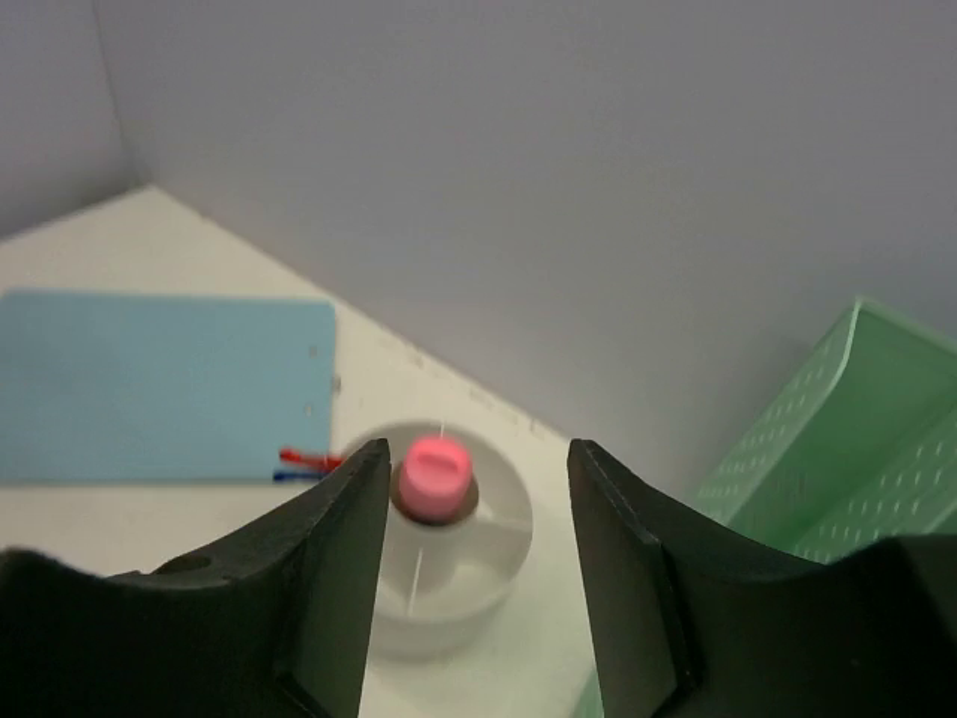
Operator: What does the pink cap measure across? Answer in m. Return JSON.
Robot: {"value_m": 0.039}
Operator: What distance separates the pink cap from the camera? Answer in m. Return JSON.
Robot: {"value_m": 0.345}
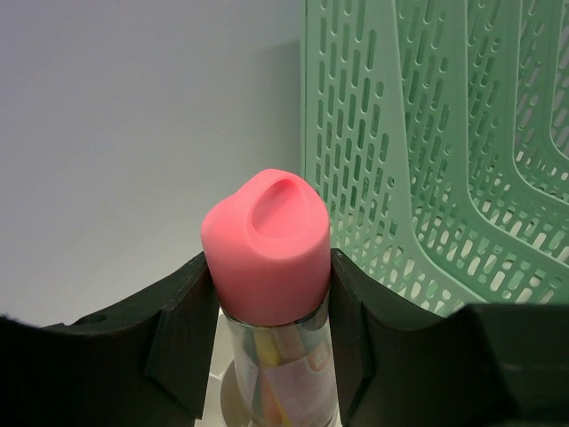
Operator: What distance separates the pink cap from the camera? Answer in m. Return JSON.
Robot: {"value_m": 0.104}
